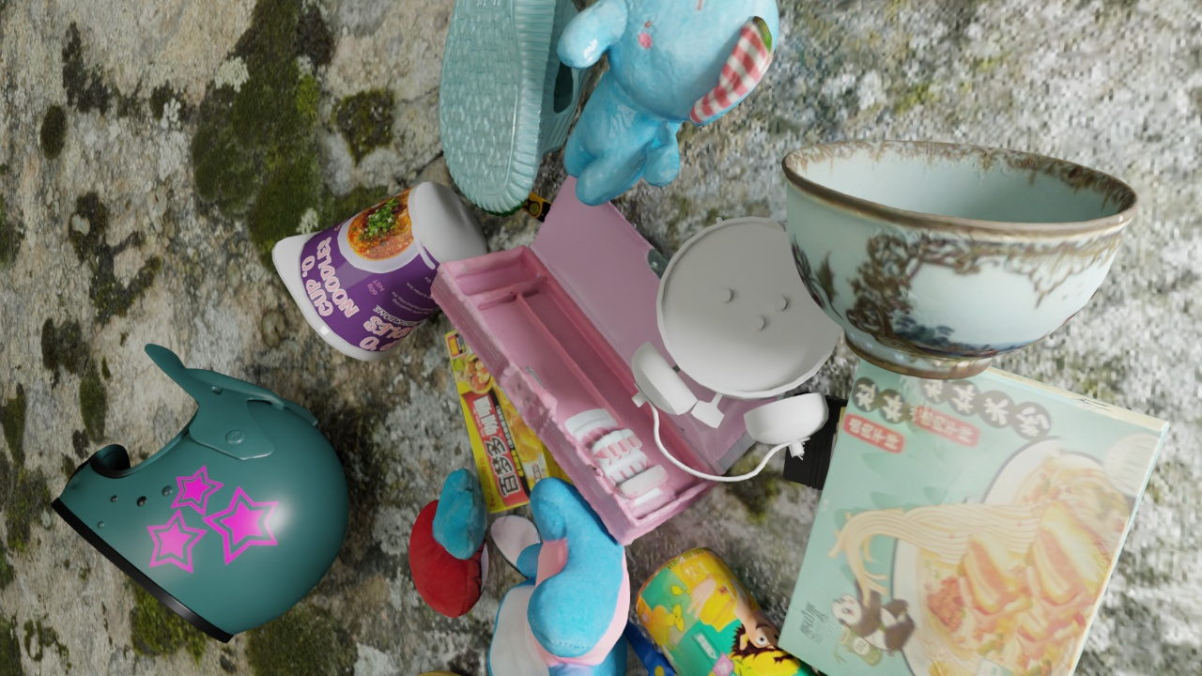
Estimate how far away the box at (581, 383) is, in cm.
57.4
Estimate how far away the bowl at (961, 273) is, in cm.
42.8
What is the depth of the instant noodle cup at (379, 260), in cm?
69.6
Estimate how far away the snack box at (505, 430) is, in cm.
68.6
